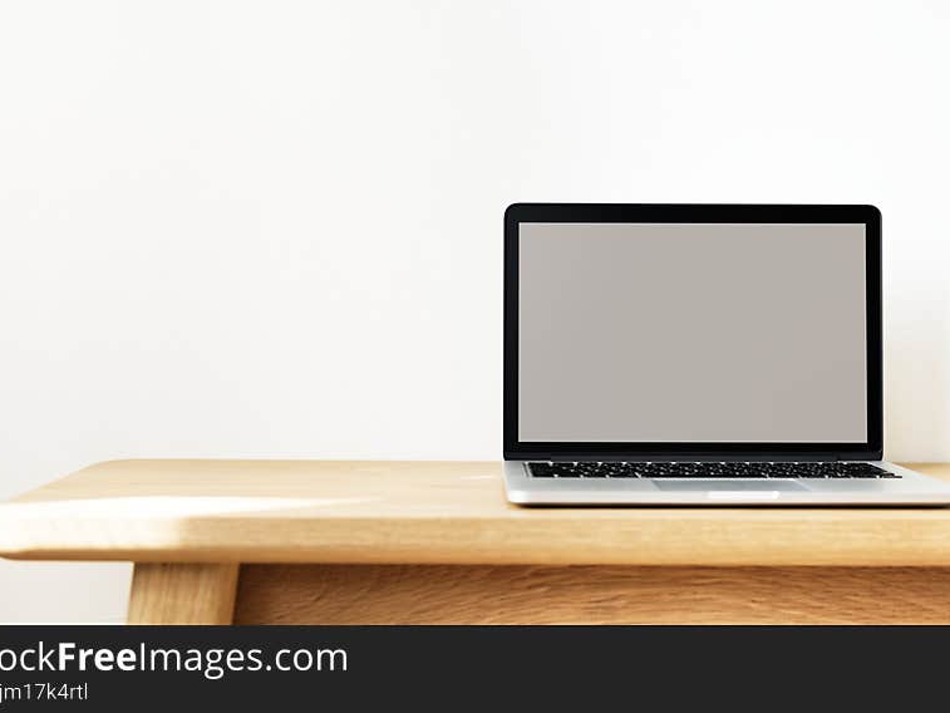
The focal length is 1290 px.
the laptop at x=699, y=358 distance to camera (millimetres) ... 1036
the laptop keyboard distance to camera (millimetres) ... 975
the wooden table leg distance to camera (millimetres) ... 868
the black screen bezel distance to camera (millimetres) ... 1038
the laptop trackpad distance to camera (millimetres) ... 900
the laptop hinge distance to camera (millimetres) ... 1026
